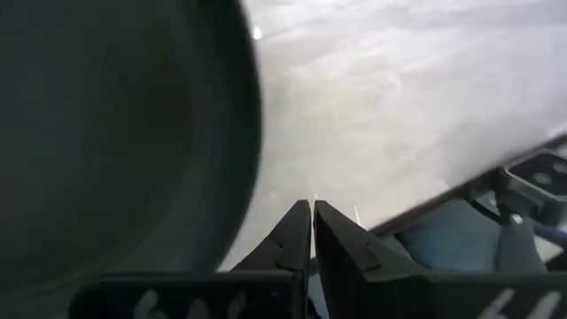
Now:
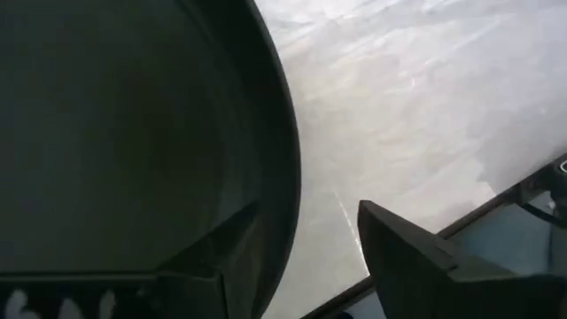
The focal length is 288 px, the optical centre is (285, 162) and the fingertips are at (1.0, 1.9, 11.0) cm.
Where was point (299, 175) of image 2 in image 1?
[259, 149]
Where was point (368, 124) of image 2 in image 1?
[345, 119]
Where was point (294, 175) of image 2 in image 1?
[254, 150]
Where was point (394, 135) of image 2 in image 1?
[368, 130]
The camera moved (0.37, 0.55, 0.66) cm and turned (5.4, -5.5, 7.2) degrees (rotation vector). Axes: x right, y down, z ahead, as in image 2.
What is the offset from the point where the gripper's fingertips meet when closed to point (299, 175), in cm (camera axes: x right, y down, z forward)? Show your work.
In image 1: (259, 149)
Lens distortion: too large to triangulate
Estimated depth ≈ 14.7 cm
Right of the camera = (x - centre x) * depth / focal length = (299 - 285) * 14.7 / 288 = 0.7 cm
Down from the camera = (y - centre y) * depth / focal length = (175 - 162) * 14.7 / 288 = 0.7 cm
Offset = (right, down, depth) - fingertips = (0.7, 0.7, 14.7) - (1.0, 1.9, 11.0) = (-0.3, -1.2, 3.7) cm
Between the fingers? no
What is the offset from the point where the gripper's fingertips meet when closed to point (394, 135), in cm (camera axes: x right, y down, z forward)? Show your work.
In image 1: (368, 130)
Lens distortion: small
With the camera's turn undone = (368, 130) rotated by (-5.4, 5.5, -7.2) degrees = (395, 144)
Parallax in y = 144 - 135 = 9 px, too small to triangulate
Estimated depth ≈ 17.2 cm
Right of the camera = (x - centre x) * depth / focal length = (394 - 285) * 17.2 / 288 = 6.5 cm
Down from the camera = (y - centre y) * depth / focal length = (135 - 162) * 17.2 / 288 = -1.6 cm
Offset = (right, down, depth) - fingertips = (6.5, -1.6, 17.2) - (1.0, 1.9, 11.0) = (5.5, -3.5, 6.2) cm
Between the fingers? no
